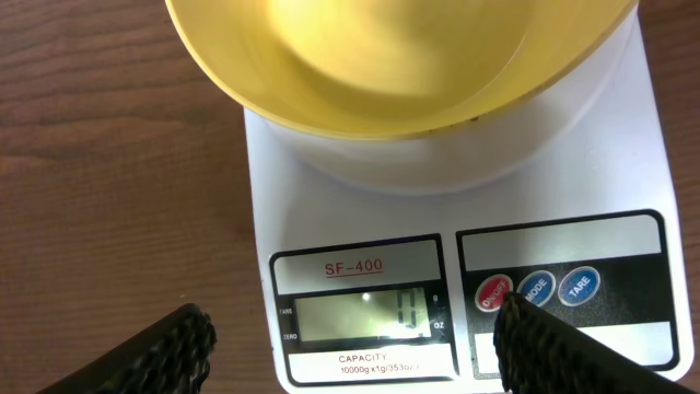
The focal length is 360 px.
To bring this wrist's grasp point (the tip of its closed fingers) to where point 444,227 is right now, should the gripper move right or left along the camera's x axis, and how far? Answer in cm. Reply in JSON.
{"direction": "right", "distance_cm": 3.5}

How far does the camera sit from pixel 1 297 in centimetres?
19.3

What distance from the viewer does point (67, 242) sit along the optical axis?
0.615 feet

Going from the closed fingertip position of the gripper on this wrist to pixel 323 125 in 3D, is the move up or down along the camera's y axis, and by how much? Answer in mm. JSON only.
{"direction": "up", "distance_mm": 52}

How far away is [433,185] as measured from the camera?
4.88 inches

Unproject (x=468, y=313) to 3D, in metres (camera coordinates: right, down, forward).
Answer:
(0.043, 0.043, 0.132)

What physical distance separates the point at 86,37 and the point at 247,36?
0.487ft

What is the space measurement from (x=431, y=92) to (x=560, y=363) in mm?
85

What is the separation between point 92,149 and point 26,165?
44 mm

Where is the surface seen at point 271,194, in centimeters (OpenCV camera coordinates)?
(-3.3, -0.2, 14.4)

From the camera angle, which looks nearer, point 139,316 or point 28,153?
point 139,316

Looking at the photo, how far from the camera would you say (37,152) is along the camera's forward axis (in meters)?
0.196

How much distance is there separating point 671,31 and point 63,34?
0.978 feet

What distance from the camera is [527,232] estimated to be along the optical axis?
0.127 m

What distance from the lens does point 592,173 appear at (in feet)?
0.404

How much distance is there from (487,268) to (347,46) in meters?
0.095

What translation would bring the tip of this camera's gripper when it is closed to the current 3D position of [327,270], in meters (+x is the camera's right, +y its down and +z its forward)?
(-0.009, -0.005, 0.045)

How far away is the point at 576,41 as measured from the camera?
0.258 feet

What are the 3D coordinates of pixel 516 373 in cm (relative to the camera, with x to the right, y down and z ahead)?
(4.0, 4.3, 8.6)

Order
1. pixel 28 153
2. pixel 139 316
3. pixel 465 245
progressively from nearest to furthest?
pixel 465 245, pixel 139 316, pixel 28 153

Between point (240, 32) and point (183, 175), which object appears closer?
point (240, 32)

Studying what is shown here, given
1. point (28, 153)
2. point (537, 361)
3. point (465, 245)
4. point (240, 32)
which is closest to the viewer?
point (537, 361)

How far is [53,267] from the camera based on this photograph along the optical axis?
18.8 cm

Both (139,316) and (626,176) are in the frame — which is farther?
(139,316)

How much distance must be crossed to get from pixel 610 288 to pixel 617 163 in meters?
0.043

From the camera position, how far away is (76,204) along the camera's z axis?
18.8 cm

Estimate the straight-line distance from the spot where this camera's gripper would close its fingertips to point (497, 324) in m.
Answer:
0.041
